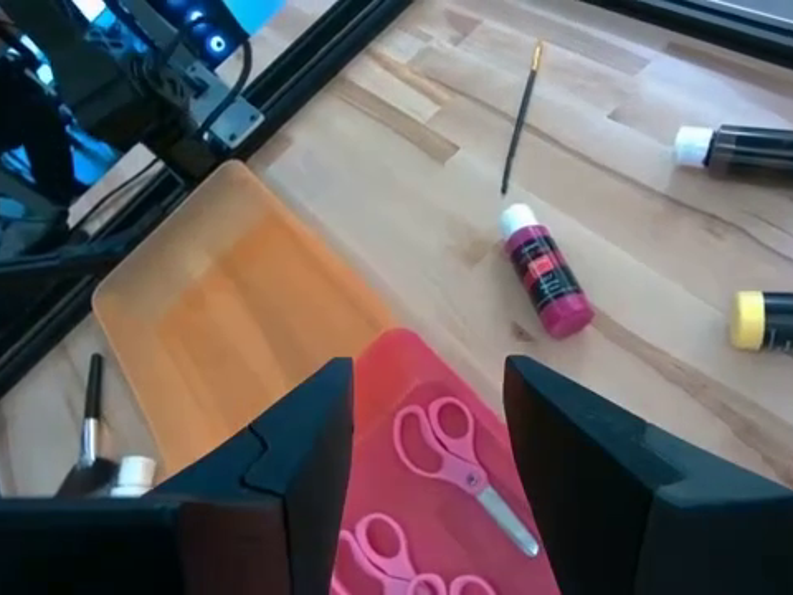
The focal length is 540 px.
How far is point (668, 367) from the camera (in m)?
0.332
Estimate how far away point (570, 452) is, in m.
0.079
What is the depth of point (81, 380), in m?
0.540
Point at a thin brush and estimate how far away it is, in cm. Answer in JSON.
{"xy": [521, 121], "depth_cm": 46.4}
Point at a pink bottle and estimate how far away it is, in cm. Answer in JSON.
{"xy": [547, 283], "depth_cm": 35.4}
